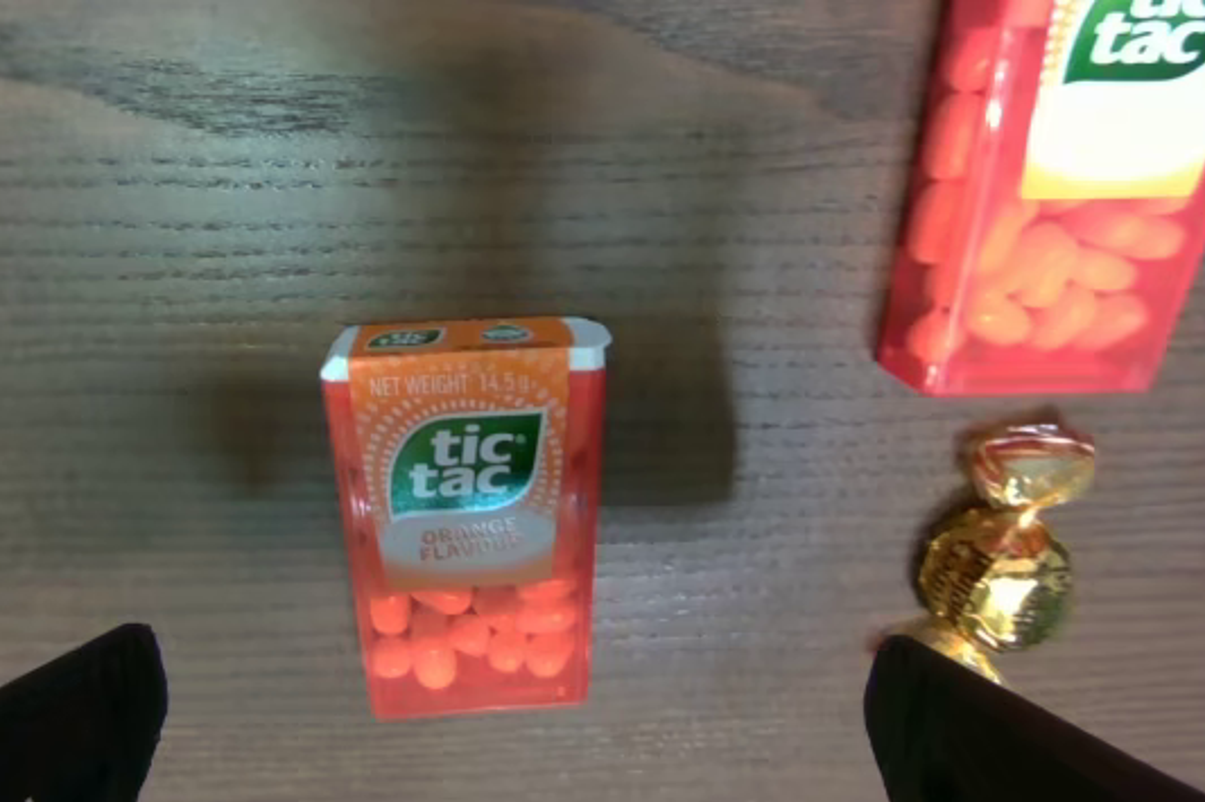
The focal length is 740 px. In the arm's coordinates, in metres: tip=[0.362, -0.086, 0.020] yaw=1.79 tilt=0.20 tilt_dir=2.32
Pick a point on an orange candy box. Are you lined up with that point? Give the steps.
Orange candy box: at (471, 518)
Spot straight below the gripper: (491, 607)
Gap right in the picture: about -0.003 m
Gap up in the picture: about 0.016 m
Picture right, in the arm's axes = (cos(yaw), sin(yaw)) = (cos(1.79), sin(1.79)) = (-0.217, 0.976)
Picture up, in the arm's axes = (-sin(yaw), cos(yaw)) = (-0.976, -0.217)
Move = gap right * picture right + gap up * picture up = -0.003 * (-0.217, 0.976) + 0.016 * (-0.976, -0.217) = (-0.015, -0.006) m
Target = tip + move = (0.362, -0.086) + (-0.015, -0.006) = (0.347, -0.092) m
Length of the move = sqrt((-0.015)^2 + (-0.006)^2) = 0.016 m
Lined up (within 0.02 m)? 0.016 < 0.02, so yes
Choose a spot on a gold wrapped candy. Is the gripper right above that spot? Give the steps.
Gold wrapped candy: at (1002, 545)
Spot straight below the gripper: (491, 607)
Gap right in the picture: about 0.085 m
Gap up in the picture: about 0.003 m
Picture right, in the arm's axes = (cos(yaw), sin(yaw)) = (cos(1.79), sin(1.79)) = (-0.217, 0.976)
Picture up, in the arm's axes = (-sin(yaw), cos(yaw)) = (-0.976, -0.217)
Move = gap right * picture right + gap up * picture up = 0.085 * (-0.217, 0.976) + 0.003 * (-0.976, -0.217) = (-0.021, 0.082) m
Target = tip + move = (0.362, -0.086) + (-0.021, 0.082) = (0.341, -0.004) m
Length of the move = sqrt((-0.021)^2 + 0.082^2) = 0.085 m
Lined up (within 0.02 m)? 0.085 >= 0.02, so no
